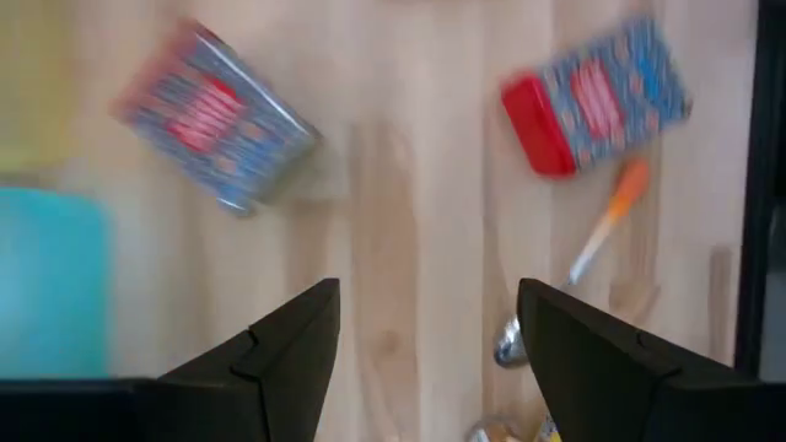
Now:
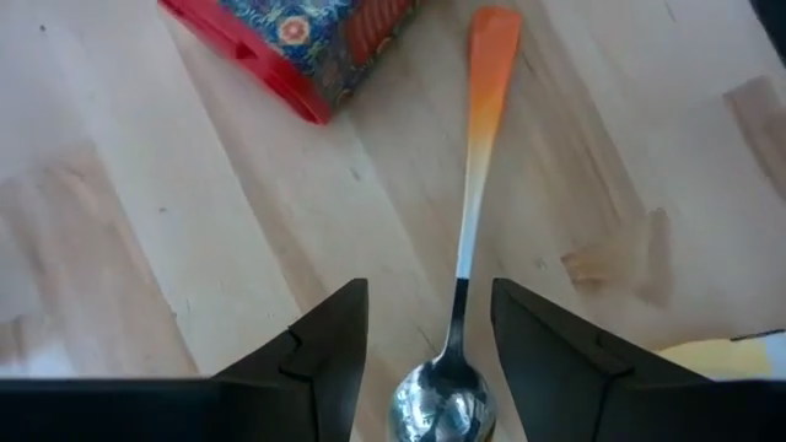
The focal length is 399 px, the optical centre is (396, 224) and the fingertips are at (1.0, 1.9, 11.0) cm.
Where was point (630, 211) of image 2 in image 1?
[648, 280]
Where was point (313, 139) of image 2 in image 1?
[530, 182]
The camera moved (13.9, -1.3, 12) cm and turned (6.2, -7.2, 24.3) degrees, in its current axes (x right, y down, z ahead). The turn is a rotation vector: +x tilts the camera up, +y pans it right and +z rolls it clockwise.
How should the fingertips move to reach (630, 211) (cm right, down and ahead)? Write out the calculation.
Match in image 1: (648, 280)
Lens distortion: small
Without the rotation = (648, 280) rotated by (-6.2, 7.2, -24.3) degrees = (736, 199)
Shift in x = 736 - 630 = 106 px
Pixels from centre = 736 - 396 = 340 px
Depth = (focal length · move right - pixels from centre · move ahead) / shift = (399 · 13.9 - 340 · 12) / 106 = (5546.1 - 4080) / 106 = 1466.1 / 106 = 13.8 cm
Right of the camera = (x - centre x) · depth / focal length = (630 - 396) · 13.8 / 399 = 8.1 cm
Down from the camera = (y - centre y) · depth / focal length = (211 - 224) · 13.8 / 399 = -0.4 cm
From the fingertips = (right, down, depth) - fingertips = (8.1, -0.4, 13.8) - (1.0, 1.9, 11.0) = (7.1, -2.3, 2.8) cm
If I closed now, would that point be between the fingertips? no
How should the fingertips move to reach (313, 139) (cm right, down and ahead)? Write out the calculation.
Match in image 1: (530, 182)
Lens distortion: small
Without the rotation = (530, 182) rotated by (-6.2, 7.2, -24.3) degrees = (563, 159)
Shift in x = 563 - 313 = 250 px
Pixels from centre = 563 - 396 = 167 px
Depth = (focal length · move right - pixels from centre · move ahead) / shift = (399 · 13.9 - 167 · 12) / 250 = (5546.1 - 2004) / 250 = 3542.1 / 250 = 14.2 cm
Right of the camera = (x - centre x) · depth / focal length = (313 - 396) · 14.2 / 399 = -3.0 cm
Down from the camera = (y - centre y) · depth / focal length = (139 - 224) · 14.2 / 399 = -3.0 cm
From the fingertips = (right, down, depth) - fingertips = (-3.0, -3.0, 14.2) - (1.0, 1.9, 11.0) = (-4.0, -4.9, 3.2) cm
If I closed now, would that point be between the fingertips? no
